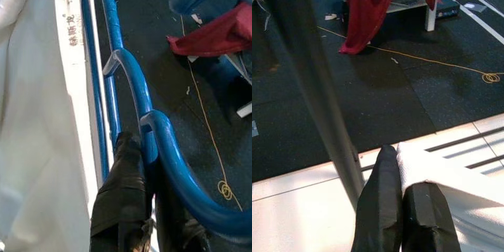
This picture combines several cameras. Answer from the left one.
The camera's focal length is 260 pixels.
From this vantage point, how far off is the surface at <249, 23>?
115.0 centimeters
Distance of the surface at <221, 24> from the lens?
122.1 centimeters
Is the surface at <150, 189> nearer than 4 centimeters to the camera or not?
no
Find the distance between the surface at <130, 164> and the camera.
7.3 centimeters
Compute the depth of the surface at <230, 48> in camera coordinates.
120.4 centimeters
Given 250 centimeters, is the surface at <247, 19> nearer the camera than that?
yes
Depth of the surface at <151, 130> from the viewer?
8.3 centimeters
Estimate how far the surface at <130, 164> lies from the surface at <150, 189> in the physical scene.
0.9 centimeters
